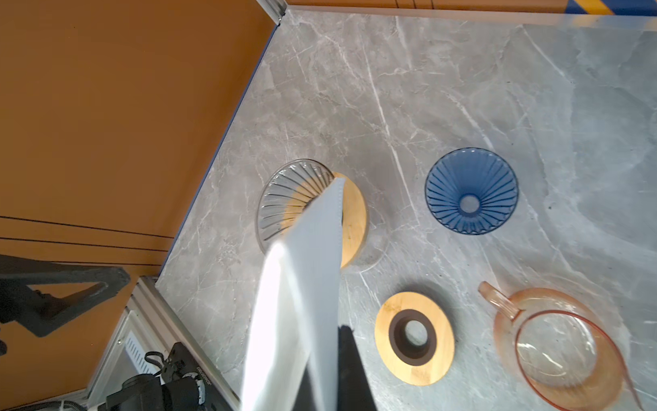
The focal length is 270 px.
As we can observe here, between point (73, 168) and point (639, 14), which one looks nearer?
point (639, 14)

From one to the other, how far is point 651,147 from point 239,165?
0.652 meters

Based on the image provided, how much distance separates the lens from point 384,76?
47.4 centimetres

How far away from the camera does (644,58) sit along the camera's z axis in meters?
0.302

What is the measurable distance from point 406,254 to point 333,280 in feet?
1.092

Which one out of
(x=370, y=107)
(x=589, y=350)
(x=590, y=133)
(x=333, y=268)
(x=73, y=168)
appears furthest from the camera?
(x=73, y=168)

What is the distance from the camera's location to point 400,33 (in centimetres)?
47.5

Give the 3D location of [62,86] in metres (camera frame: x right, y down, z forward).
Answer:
(-0.449, -0.190, 0.461)

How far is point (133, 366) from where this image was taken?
641mm

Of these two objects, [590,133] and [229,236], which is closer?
[590,133]

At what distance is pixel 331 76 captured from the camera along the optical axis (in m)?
0.534

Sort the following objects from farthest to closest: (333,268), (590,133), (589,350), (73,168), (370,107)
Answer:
(73,168), (370,107), (590,133), (589,350), (333,268)

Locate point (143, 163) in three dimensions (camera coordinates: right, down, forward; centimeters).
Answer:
(-40.2, -8.8, 60.0)

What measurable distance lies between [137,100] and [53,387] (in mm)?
625

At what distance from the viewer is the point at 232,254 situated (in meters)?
0.565

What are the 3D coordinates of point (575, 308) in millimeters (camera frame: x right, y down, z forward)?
(273, 105, 297)

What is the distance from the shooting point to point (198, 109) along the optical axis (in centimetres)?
63.9

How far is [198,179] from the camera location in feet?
2.323

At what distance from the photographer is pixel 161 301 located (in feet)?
2.107

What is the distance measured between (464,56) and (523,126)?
0.144 metres

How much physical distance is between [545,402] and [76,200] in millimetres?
788

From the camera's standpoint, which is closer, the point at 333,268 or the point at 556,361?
the point at 333,268

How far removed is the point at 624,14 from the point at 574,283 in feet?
1.139
